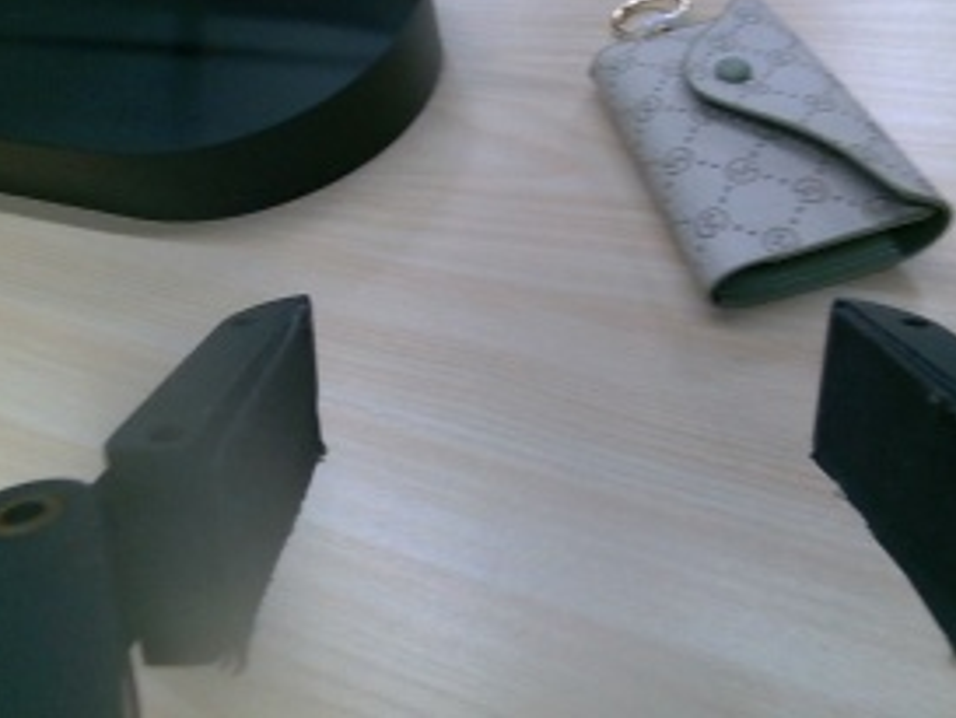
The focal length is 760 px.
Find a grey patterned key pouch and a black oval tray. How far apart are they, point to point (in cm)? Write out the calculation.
Grey patterned key pouch: at (758, 148), depth ≈ 20.7 cm
Black oval tray: at (285, 155), depth ≈ 23.6 cm
Offset across the image ≈ 13.7 cm
Depth offset = 23.6 − 20.7 = 2.9 cm
Straight-line distance = √(offset across the image² + depth offset²) = √(13.7² + 2.9²) = 14.0 cm
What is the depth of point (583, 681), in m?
0.150
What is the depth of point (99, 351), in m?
0.219
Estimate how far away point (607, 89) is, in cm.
24.5
